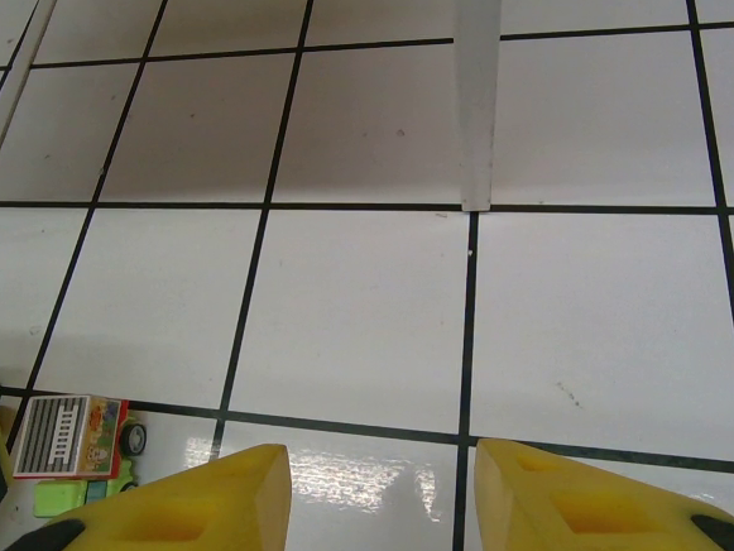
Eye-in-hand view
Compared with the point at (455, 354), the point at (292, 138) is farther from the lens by 5.8 cm.
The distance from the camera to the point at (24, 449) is 18.0 cm.
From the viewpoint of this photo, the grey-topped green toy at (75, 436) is 17.8 cm away.
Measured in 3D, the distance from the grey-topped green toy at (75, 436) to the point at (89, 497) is 2.4 cm.
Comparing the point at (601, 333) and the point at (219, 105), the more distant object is the point at (219, 105).
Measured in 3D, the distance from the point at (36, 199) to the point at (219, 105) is 11.4 cm.
